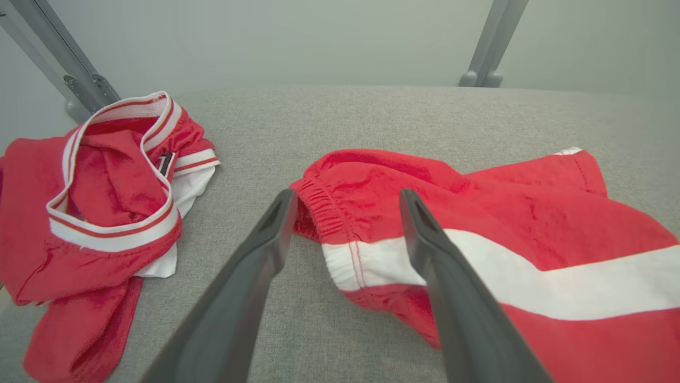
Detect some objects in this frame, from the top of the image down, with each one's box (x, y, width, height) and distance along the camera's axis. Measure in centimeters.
- red and white garment: [0, 92, 219, 290]; 18.2 cm
- red and white garment: [291, 148, 389, 235]; 15.8 cm

